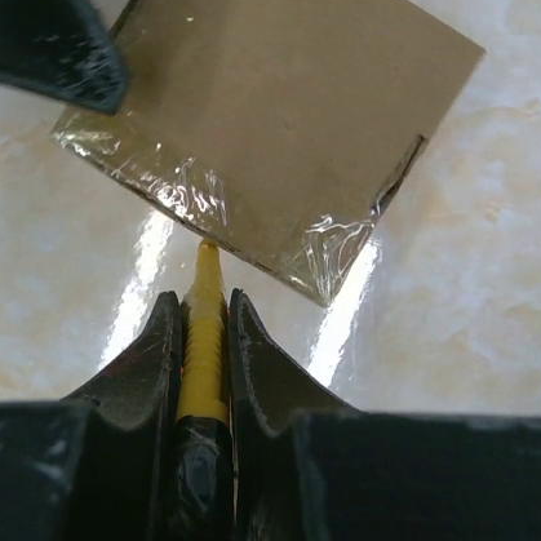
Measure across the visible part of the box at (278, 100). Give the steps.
Actual span ≈ 10.7 cm
Edge pixels: (128, 9), (403, 177)
Span in pixels = √((403 − 128)² + (177 − 9)²) = 322 px
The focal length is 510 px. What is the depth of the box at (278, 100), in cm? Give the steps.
Distance = focal length × actual span ÷ span in pixels = 510 × 10.7 ÷ 322 = 16.9 cm
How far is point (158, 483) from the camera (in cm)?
7.3
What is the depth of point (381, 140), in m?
0.17
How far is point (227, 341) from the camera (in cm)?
11.1
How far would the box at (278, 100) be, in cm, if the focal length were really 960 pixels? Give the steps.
Distance = focal length × actual span ÷ span in pixels = 960 × 10.7 ÷ 322 = 31.9 cm
